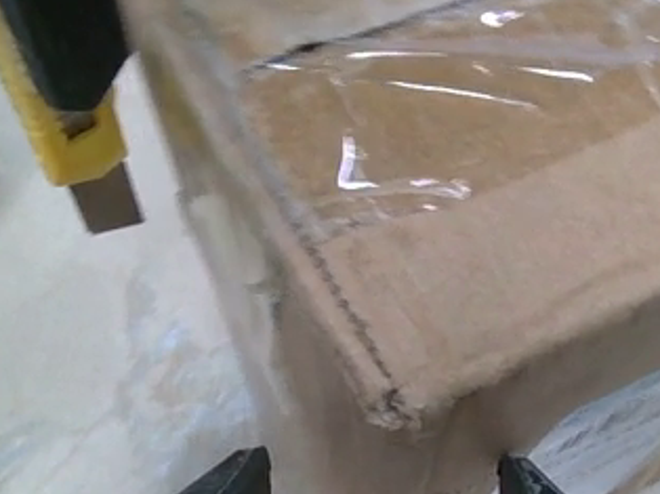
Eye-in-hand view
Which is the more distant of point (x=59, y=228) and point (x=116, y=440)? Answer: point (x=59, y=228)
From point (x=476, y=360), how far is point (x=377, y=57)? In inches, please. Just the number. Answer: 2.0
What's the distance to point (x=383, y=381) from the camera position? In inches, please. Just the number. Answer: 4.1
I'm checking: point (x=581, y=106) further than 10 in from the camera? True or false? Answer: False
6 in — is point (x=476, y=360) closer than that to the camera? True or false? Answer: True
Find the distance between point (x=377, y=57) and the camera. In inches, please. Just the number. Answer: 5.0
